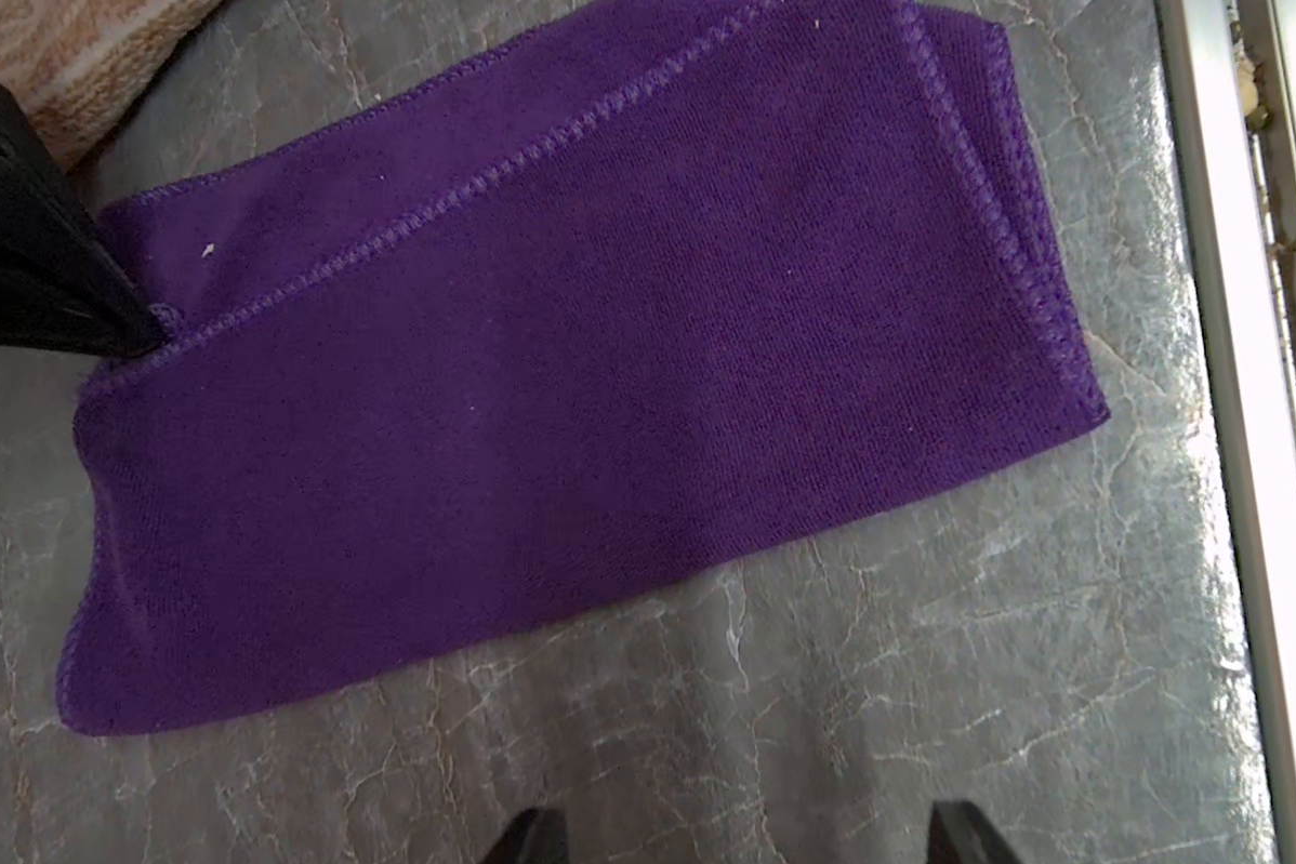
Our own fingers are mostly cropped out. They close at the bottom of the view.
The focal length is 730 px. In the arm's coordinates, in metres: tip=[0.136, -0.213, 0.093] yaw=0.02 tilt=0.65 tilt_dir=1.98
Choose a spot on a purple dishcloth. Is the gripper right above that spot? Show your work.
Purple dishcloth: pixel (636, 308)
Spot straight below the gripper: (845, 693)
Error right in the image ≈ -0.053 m
Error up in the image ≈ 0.093 m
Image right, in the arm's axes = (cos(yaw), sin(yaw)) = (cos(0.02), sin(0.02)) = (1.000, 0.020)
Image up, in the arm's axes = (-sin(yaw), cos(yaw)) = (-0.020, 1.000)
Move = error right * image right + error up * image up = -0.053 * (1.000, 0.020) + 0.093 * (-0.020, 1.000) = (-0.055, 0.092) m
Goal = tip + move = (0.136, -0.213) + (-0.055, 0.092) = (0.081, -0.121) m
Length of the move = sqrt((-0.055)^2 + 0.092^2) = 0.107 m
Lined up (within 0.02 m)? 0.107 >= 0.02, so no
